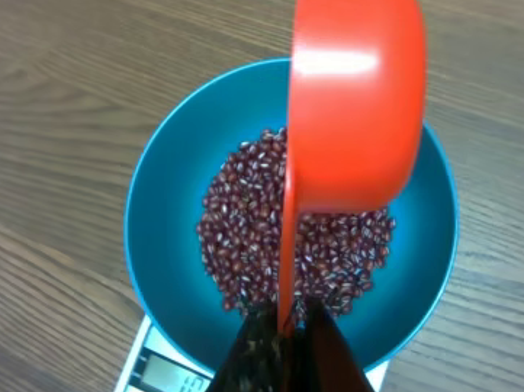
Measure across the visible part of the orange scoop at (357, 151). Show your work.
True size: about 2.6 cm
Opposite edges: (288, 147), (414, 155)
Size in the image = sqrt((414 - 288)^2 + (155 - 147)^2) = 126 px
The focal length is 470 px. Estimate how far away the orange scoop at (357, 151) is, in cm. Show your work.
Depth = focal length * true size / size in the image = 470 * 2.6 / 126 = 9.7 cm
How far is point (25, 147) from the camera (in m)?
0.37
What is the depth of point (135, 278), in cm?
22.9
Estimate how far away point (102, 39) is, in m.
0.40
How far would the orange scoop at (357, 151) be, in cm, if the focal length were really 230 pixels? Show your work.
Depth = focal length * true size / size in the image = 230 * 2.6 / 126 = 4.7 cm
